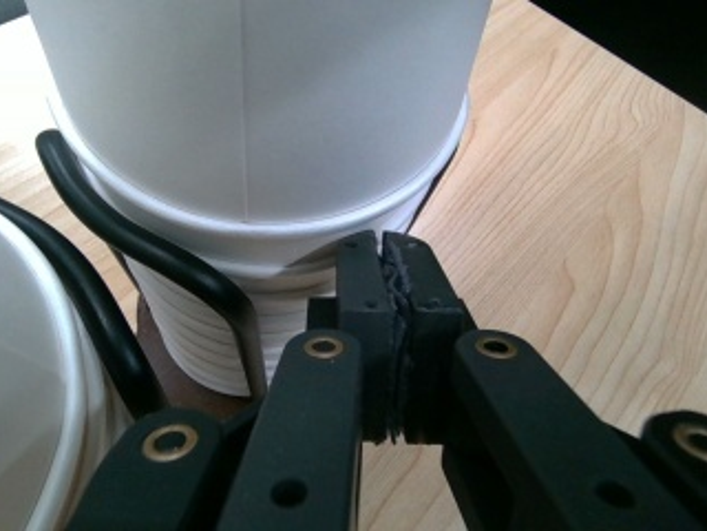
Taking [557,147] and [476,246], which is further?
[557,147]

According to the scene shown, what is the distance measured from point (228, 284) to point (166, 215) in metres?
0.02

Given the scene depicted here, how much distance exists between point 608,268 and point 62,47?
28.3 cm

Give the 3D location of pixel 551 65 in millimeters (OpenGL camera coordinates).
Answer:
(147, 149, -363)

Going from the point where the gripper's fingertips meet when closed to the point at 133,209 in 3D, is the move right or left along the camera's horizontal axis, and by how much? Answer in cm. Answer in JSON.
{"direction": "left", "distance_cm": 4.3}

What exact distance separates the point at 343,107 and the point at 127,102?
1.33 inches

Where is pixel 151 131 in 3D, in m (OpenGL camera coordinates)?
(-0.030, 0.020, -0.069)

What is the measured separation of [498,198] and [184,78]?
24.6 cm

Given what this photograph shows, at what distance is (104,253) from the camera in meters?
0.23

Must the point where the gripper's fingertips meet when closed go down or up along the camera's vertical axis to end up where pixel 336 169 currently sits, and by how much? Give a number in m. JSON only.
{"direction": "up", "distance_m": 0.020}

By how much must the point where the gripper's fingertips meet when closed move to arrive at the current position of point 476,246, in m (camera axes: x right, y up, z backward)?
(0.063, 0.012, -0.158)

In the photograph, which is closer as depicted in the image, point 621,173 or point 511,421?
point 511,421

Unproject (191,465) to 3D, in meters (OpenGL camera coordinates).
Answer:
(-0.019, -0.023, -0.054)

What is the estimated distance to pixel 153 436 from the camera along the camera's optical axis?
5.8cm

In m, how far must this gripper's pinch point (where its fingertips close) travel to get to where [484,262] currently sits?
0.17

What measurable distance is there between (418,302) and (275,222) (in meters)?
0.03

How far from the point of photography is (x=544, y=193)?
299 millimetres

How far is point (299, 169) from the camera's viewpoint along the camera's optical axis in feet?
0.29

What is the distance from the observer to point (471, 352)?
0.238 feet

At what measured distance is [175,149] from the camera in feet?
0.23

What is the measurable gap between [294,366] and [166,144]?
38 millimetres

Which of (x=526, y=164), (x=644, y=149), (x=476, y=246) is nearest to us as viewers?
(x=476, y=246)

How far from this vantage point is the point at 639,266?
284mm

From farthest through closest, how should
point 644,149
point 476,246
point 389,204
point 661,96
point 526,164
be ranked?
point 661,96
point 644,149
point 526,164
point 476,246
point 389,204

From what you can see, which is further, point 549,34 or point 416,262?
point 549,34

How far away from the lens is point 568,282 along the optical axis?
0.27 metres

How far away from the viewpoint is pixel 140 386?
0.09 meters
